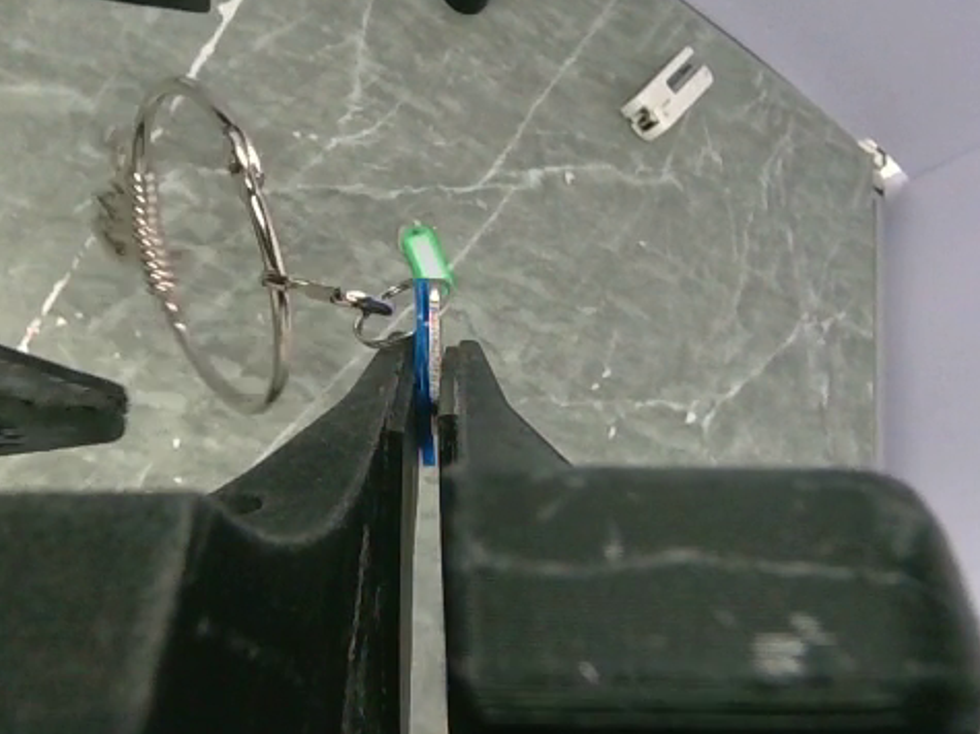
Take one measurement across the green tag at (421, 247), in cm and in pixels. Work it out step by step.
Real size ≈ 4.0 cm
Edges: (412, 225), (436, 282)
Size in the image = √((436 - 412)² + (282 - 225)²) = 62 px
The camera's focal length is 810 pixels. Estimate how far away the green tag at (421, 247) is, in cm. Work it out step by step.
Depth = focal length · real size / size in the image = 810 · 4.0 / 62 = 52.3 cm
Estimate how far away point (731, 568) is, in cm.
3.2
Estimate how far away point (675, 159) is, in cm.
67.3
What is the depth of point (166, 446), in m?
0.40
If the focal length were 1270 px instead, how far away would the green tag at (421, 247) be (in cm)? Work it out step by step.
Depth = focal length · real size / size in the image = 1270 · 4.0 / 62 = 81.9 cm
